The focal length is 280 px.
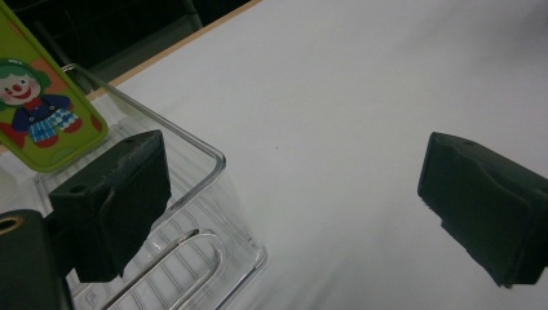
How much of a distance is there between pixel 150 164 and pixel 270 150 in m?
0.136

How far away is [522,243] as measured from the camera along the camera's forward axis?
0.061 m

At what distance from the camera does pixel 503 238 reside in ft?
0.217

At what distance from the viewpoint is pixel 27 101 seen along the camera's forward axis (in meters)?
0.241

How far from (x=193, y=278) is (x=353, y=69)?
227mm

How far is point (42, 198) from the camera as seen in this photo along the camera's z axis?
0.246 metres

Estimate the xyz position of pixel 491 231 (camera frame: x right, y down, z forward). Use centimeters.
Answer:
(5.4, 1.9, 6.9)

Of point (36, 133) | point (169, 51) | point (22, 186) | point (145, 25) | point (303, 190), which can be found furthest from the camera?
point (145, 25)

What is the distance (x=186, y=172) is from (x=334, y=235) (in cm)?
12.7

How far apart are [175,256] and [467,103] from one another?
0.224 m

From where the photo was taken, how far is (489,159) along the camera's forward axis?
0.073 m

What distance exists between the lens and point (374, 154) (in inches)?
7.39

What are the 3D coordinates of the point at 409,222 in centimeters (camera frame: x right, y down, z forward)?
(7.1, 3.6, 14.8)

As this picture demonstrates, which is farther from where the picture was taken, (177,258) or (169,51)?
(169,51)

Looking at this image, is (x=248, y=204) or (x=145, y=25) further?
(x=145, y=25)

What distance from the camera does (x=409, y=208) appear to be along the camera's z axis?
15.4cm

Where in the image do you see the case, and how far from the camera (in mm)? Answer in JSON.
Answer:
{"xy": [40, 123], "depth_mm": 249}

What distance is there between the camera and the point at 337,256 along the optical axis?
0.145 metres
